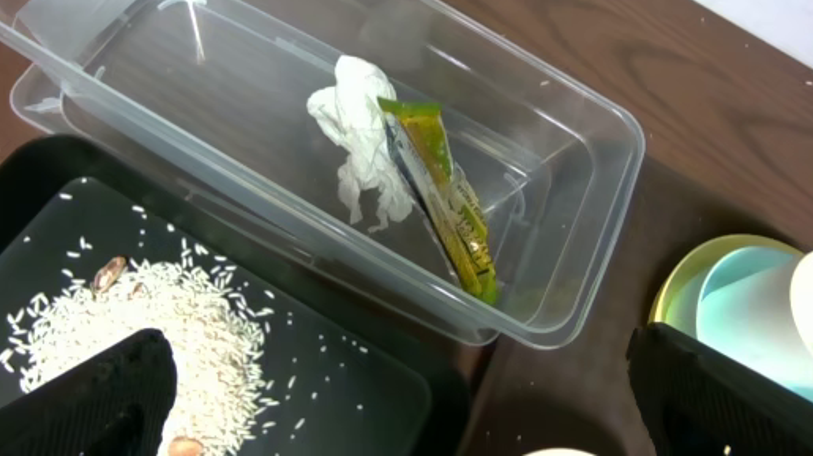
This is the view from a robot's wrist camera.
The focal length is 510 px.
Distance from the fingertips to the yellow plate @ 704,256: thirty-two centimetres.
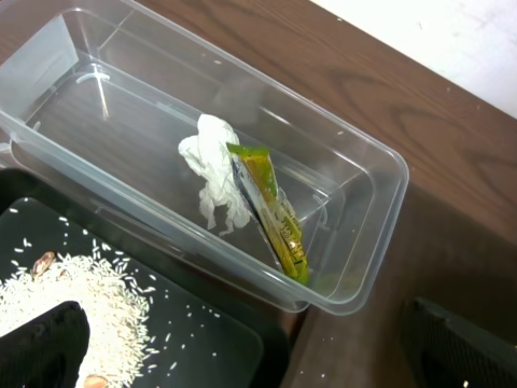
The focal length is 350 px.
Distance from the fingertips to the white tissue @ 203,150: twenty-three centimetres.
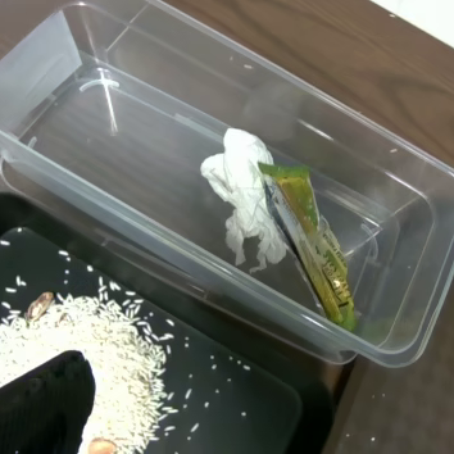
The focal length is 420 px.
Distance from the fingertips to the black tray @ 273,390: twenty-two centimetres.
